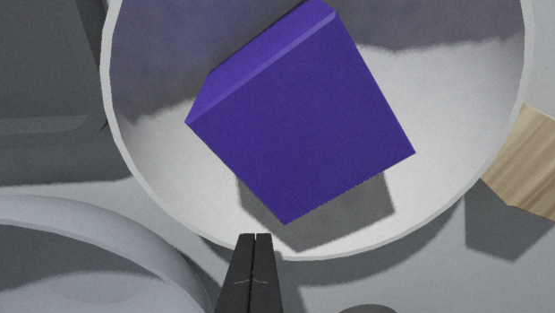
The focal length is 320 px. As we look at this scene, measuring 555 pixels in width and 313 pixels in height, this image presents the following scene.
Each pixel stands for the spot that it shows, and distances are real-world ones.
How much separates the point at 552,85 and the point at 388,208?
0.330 feet

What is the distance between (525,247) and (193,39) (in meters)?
0.25

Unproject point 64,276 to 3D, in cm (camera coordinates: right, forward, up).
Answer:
(-14.1, 21.1, -7.9)

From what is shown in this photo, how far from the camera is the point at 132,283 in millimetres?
217

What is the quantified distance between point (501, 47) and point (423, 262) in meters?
0.16

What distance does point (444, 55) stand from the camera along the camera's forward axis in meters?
0.13

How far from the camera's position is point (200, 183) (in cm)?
15.4

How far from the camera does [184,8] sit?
0.12 m

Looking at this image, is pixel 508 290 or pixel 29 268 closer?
pixel 29 268

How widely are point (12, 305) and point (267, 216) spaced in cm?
19.1

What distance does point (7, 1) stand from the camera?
127 millimetres

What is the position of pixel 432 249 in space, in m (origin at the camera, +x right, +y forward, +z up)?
(0.105, 0.216, -0.063)

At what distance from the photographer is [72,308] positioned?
8.95 inches

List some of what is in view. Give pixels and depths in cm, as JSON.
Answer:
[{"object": "cube", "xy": [531, 166], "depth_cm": 14.2}, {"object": "bowl", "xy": [410, 52], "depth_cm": 13.9}, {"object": "block", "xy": [298, 113], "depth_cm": 9.6}]

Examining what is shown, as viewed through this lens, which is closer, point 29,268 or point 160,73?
point 160,73

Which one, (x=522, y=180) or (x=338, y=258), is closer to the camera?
(x=522, y=180)

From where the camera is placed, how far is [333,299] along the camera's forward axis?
24.1 centimetres

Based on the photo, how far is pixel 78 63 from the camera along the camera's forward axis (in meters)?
0.12
